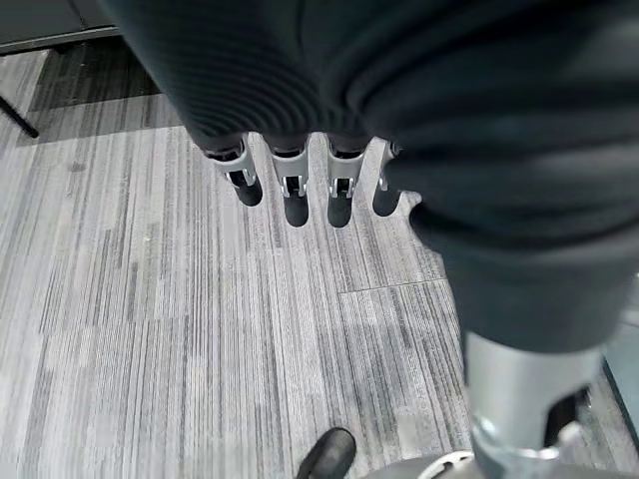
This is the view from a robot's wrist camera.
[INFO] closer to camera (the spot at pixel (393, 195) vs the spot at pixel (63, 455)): The spot at pixel (393, 195)
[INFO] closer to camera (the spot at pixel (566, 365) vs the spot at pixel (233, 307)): The spot at pixel (566, 365)
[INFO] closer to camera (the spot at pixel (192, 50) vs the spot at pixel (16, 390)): The spot at pixel (192, 50)
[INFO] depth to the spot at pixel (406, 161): 2.7 inches
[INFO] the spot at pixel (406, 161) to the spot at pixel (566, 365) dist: 2.3 inches
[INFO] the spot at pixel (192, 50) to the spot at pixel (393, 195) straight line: 5.2 inches
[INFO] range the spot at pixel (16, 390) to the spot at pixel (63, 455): 5.9 inches
